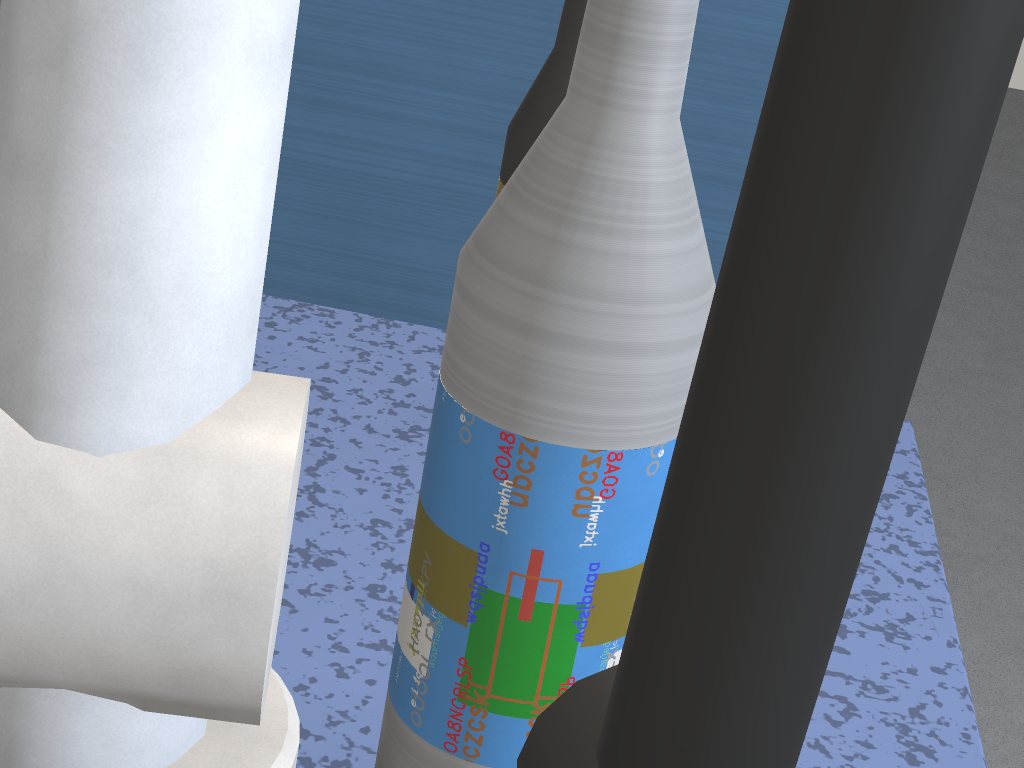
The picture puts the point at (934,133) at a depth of 0.361 m.
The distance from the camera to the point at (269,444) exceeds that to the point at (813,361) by 0.121 m.
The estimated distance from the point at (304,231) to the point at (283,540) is 0.723 m.
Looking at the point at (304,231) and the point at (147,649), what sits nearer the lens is the point at (147,649).
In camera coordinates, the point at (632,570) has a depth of 0.542 m.
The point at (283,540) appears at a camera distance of 0.493 m.
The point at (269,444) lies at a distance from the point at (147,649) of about 0.064 m.
